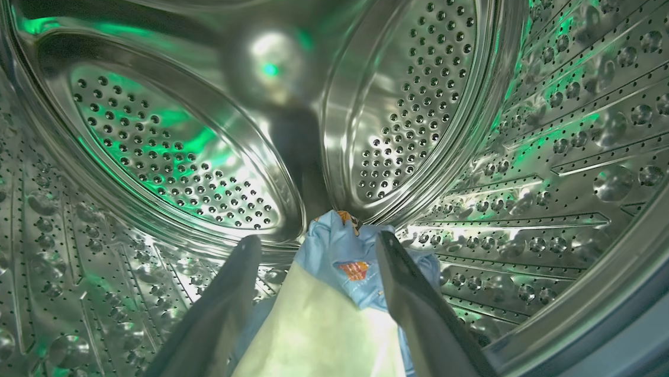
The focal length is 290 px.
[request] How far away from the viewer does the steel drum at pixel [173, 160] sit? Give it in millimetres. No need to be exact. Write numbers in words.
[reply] three hundred sixty-four millimetres
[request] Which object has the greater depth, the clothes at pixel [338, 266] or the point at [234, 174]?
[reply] the point at [234, 174]
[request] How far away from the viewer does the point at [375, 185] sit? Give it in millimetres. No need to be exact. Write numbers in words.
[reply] four hundred seventeen millimetres
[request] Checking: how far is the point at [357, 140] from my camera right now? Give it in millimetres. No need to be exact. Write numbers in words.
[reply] three hundred sixty-nine millimetres
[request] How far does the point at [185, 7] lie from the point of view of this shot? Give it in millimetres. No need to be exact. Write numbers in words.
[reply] two hundred sixty-one millimetres
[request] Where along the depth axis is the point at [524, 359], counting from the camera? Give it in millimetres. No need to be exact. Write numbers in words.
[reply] one hundred forty-four millimetres
